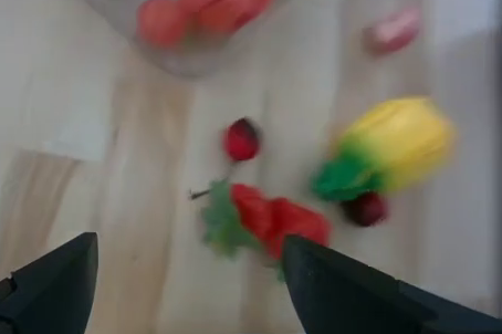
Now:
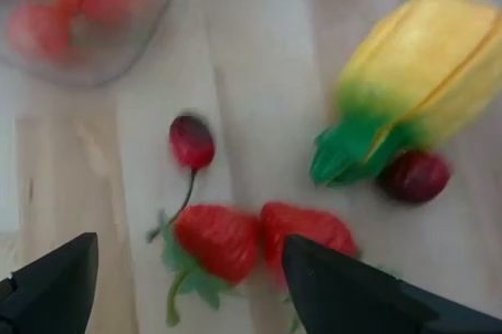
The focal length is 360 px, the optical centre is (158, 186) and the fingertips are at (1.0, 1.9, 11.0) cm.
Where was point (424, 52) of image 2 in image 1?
[404, 134]
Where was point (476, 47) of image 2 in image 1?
[431, 143]
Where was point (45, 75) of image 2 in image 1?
[149, 56]
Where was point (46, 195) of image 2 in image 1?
[126, 143]
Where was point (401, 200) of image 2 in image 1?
[353, 221]
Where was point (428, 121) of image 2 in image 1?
[390, 176]
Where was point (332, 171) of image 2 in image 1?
[325, 189]
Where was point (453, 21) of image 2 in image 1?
[424, 123]
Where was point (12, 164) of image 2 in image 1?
[105, 112]
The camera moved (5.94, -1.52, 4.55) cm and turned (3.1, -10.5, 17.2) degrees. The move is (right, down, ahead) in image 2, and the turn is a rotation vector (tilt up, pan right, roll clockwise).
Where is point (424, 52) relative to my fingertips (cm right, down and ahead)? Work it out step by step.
In image 1: (404, 134)
Lens distortion: small
Corrected for the turn = (404, 134) rotated by (-3.1, 10.5, -17.2) degrees = (481, 56)
Disparity in x = 481 - 424 = 57 px
Pixels from centre = 481 - 158 = 323 px
Depth = (focal length * move right - pixels from centre * move ahead) / disparity = (360 * 5.94 - 323 * 4.55) / 57 = (2138.4 - 1469.65) / 57 = 668.75 / 57 = 11.7 cm
Right of the camera = (x - centre x) * depth / focal length = (424 - 158) * 11.7 / 360 = 8.6 cm
Down from the camera = (y - centre y) * depth / focal length = (52 - 186) * 11.7 / 360 = -4.4 cm
From the fingertips = (right, down, depth) - fingertips = (8.6, -4.4, 11.7) - (1.0, 1.9, 11.0) = (7.6, -6.3, 0.7) cm
Between the fingers? no
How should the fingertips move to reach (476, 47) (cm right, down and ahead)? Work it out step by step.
In image 1: (431, 143)
Lens distortion: small
Corrected for the turn = (431, 143) rotated by (-3.1, 10.5, -17.2) degrees = (519, 54)
Disparity in x = 519 - 476 = 43 px
Pixels from centre = 519 - 158 = 361 px
Depth = (focal length * move right - pixels from centre * move ahead) / disparity = (360 * 5.94 - 361 * 4.55) / 43 = (2138.4 - 1642.55) / 43 = 495.85 / 43 = 11.5 cm
Right of the camera: about 10.3 cm
Down from the camera: about -4.6 cm
From the fingertips = (right, down, depth) - fingertips = (10.3, -4.6, 11.5) - (1.0, 1.9, 11.0) = (9.3, -6.5, 0.5) cm
Between the fingers? no
